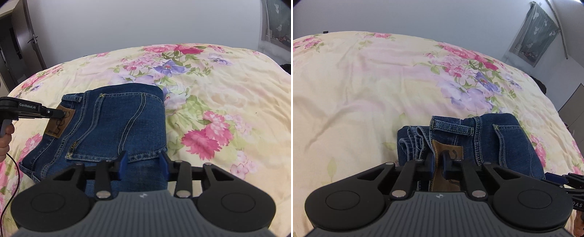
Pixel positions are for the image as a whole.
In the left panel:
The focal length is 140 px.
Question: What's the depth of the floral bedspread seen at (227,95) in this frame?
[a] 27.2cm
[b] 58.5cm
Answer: a

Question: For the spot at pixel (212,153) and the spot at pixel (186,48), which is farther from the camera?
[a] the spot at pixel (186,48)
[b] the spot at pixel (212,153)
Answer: a

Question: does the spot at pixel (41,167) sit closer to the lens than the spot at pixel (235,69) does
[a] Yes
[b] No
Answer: a

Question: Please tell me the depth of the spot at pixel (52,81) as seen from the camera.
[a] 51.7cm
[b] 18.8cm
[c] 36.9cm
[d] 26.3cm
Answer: a

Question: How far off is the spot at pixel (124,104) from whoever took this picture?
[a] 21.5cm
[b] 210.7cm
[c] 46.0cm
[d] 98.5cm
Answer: a

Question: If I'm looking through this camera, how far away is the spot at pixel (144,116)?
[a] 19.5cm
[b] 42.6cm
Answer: a

